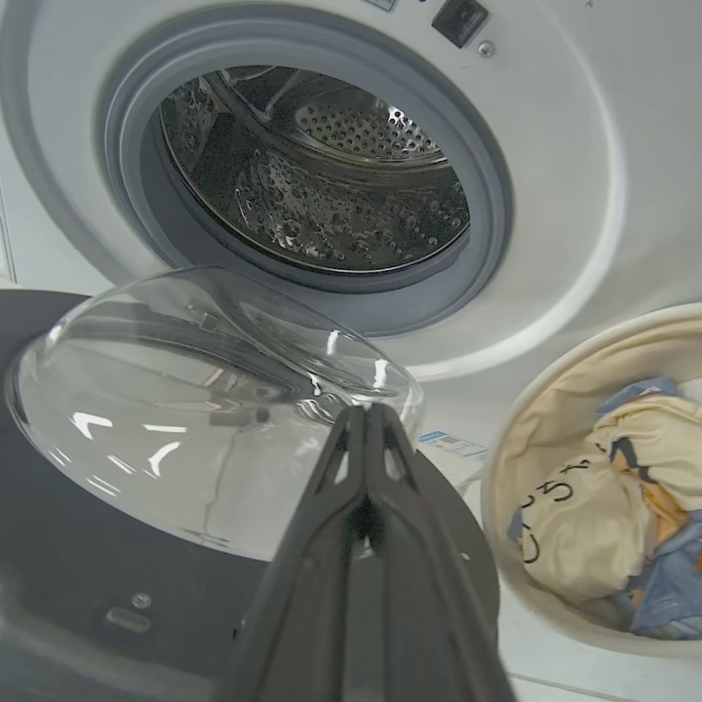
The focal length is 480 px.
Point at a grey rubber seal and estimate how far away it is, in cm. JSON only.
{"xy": [390, 303], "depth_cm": 53.2}
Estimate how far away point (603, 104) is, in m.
0.256
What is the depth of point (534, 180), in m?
0.328
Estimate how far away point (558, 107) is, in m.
0.276
